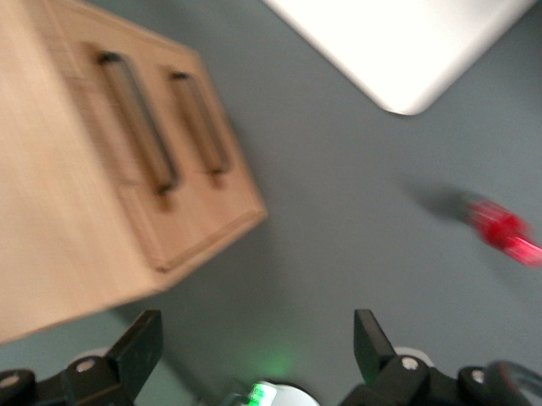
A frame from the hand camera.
Planning a pinch grasp on the handle at pixel (x=119, y=72): how wide is it? I need it in cm.
2.8 centimeters
How long does the handle at pixel (x=119, y=72) measure from end to end? I need it in cm.
16.0 centimeters
